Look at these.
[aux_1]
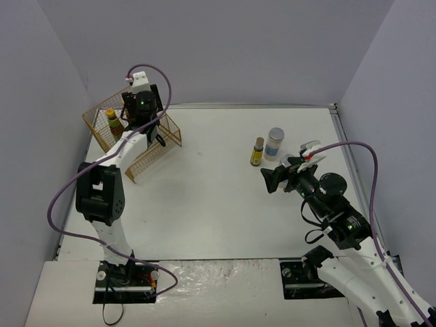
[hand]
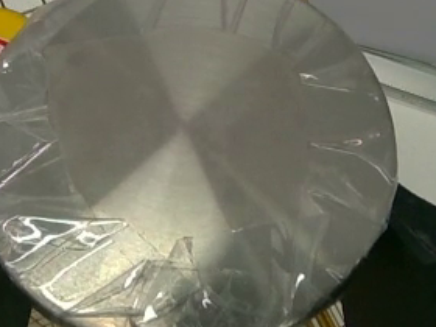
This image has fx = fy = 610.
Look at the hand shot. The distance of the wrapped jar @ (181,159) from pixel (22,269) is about 3 centimeters.
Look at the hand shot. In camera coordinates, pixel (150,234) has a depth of 9 centimeters.
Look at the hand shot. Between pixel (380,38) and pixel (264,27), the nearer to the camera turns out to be pixel (264,27).
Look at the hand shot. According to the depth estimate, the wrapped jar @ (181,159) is 10 centimeters from the camera.
